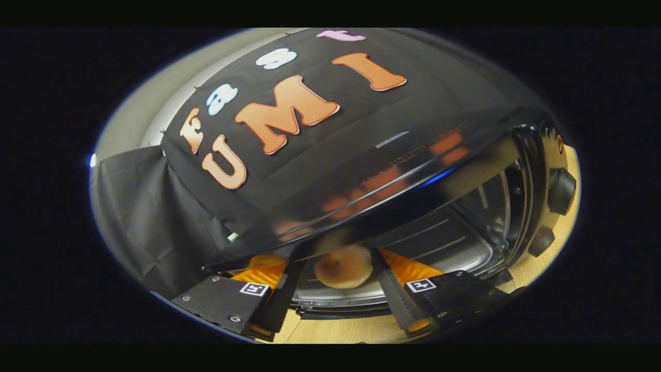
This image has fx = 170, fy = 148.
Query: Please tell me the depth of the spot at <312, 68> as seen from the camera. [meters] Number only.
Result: 0.503
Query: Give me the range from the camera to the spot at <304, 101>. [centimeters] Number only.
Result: 57.8
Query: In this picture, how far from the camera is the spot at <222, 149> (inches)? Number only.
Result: 28.4
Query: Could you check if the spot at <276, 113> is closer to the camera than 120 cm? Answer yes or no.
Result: yes
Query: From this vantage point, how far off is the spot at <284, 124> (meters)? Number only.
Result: 0.637
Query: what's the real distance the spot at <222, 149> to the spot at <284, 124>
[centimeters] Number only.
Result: 39.5
